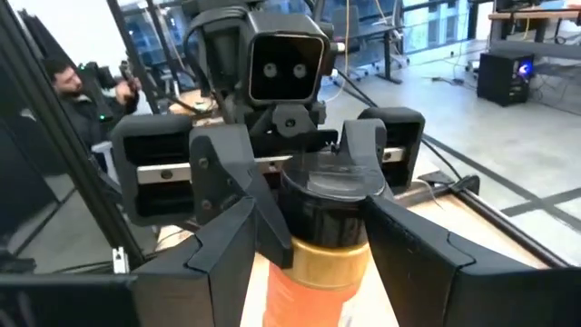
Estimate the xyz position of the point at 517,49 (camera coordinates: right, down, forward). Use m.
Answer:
(2.406, -1.176, 3.077)

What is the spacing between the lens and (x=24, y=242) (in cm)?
242.3

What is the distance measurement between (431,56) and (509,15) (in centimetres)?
179.8

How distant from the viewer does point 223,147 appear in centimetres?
14.1

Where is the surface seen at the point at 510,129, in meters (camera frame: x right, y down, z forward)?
(1.994, -0.288, 2.635)

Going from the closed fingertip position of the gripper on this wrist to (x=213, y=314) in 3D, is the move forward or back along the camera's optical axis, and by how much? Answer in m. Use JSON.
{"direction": "back", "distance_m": 0.046}

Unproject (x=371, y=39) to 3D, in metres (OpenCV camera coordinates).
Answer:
(1.319, -1.946, 4.707)

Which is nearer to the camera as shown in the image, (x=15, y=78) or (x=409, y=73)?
(x=15, y=78)

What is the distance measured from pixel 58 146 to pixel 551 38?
4.186 metres

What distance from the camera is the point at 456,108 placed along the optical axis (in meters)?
3.265

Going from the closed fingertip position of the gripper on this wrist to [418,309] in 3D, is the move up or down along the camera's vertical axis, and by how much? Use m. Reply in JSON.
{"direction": "down", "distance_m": 0.021}

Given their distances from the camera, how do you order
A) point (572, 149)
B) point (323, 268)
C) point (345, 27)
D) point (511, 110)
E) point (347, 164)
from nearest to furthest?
point (323, 268) < point (347, 164) < point (572, 149) < point (511, 110) < point (345, 27)

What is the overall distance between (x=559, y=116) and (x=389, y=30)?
2731mm

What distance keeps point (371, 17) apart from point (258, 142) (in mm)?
5224

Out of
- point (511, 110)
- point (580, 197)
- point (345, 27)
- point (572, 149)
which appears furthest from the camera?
point (345, 27)

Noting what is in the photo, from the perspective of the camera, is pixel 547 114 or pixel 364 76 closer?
pixel 547 114

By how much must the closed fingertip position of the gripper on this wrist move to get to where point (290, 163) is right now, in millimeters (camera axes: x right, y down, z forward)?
(-10, -17, 21)

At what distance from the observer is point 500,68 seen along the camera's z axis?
3.023 m

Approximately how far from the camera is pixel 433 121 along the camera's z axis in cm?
309.5

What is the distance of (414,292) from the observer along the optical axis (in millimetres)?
80

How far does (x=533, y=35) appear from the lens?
3.168m

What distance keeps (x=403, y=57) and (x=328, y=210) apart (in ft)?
18.056

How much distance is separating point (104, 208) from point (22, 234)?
2.851 m

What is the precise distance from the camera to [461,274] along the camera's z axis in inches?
2.40

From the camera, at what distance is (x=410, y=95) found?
388.8 cm

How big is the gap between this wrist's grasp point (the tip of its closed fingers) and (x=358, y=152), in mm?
60

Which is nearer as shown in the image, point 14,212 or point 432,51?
point 14,212
